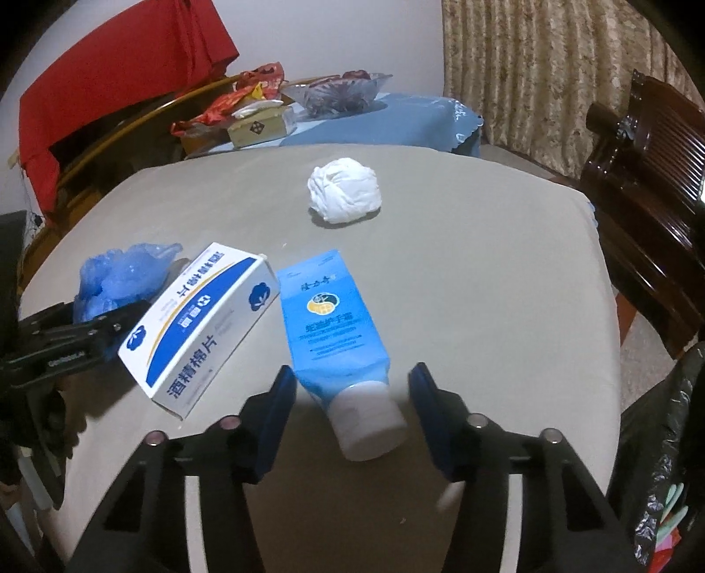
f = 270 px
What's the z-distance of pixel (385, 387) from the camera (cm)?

10.4 cm

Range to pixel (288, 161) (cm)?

32.6 cm

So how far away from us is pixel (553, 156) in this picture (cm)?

128.7 cm

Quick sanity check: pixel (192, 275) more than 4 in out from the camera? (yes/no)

yes

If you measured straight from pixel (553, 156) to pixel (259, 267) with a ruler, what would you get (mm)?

2076 mm

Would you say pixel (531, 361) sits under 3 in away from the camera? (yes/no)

no

